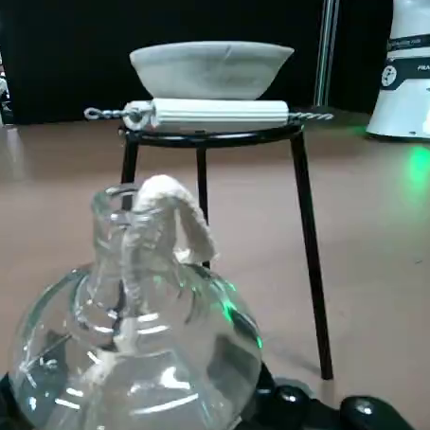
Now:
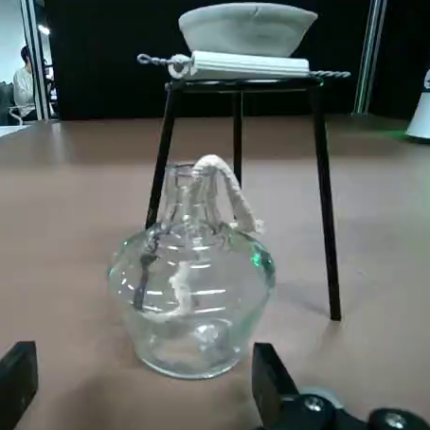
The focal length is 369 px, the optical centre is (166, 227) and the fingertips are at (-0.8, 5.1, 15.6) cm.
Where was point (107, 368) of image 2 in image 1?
out of view
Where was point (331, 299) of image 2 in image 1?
[321, 358]
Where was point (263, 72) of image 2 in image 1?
[236, 120]
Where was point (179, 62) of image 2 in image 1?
[136, 112]
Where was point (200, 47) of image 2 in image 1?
[161, 93]
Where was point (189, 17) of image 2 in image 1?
[144, 55]
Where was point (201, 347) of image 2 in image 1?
out of view
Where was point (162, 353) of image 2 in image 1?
out of view
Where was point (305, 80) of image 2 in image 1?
[283, 129]
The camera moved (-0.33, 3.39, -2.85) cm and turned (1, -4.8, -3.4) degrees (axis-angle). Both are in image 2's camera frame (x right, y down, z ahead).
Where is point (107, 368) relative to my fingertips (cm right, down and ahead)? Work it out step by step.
Same point in image 1: out of view, so can't triangulate
Estimated depth ≈ 17.4 cm
Right of the camera = (x − centre x) × depth ÷ focal length = (107 − 166) × 17.4 ÷ 369 = -2.8 cm
Down from the camera = (y − centre y) × depth ÷ focal length = (368 − 227) × 17.4 ÷ 369 = 6.6 cm
Offset = (right, down, depth) − fingertips = (-2.8, 6.6, 17.4) − (-0.8, 5.1, 15.6) = (-2.0, 1.5, 1.8) cm
Is that point where the fingertips would close? no
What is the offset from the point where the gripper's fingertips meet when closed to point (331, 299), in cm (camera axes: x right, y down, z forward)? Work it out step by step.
Same point in image 1: (321, 358)
Lens distortion: small
With the camera's turn undone = (321, 358) rotated by (-1, 4.8, 3.4) degrees = (351, 381)
Parallax in y = 381 − 299 = 82 px
Pixels from centre = 381 − 227 = 154 px
Depth = (focal length × move down − pixels from centre × move ahead) ÷ parallax = (369 × 3.39 − 154 × (-2.85)) ÷ 82 = (1250.91 − (-438.9)) ÷ 82 = 1689.81 ÷ 82 = 20.6 cm
Right of the camera = (x − centre x) × depth ÷ focal length = (331 − 166) × 20.6 ÷ 369 = 9.2 cm
Down from the camera = (y − centre y) × depth ÷ focal length = (299 − 227) × 20.6 ÷ 369 = 4.0 cm
Offset = (right, down, depth) − fingertips = (9.2, 4.0, 20.6) − (-0.8, 5.1, 15.6) = (10.0, -1.1, 5.0) cm
Is that point where the fingertips would close? no
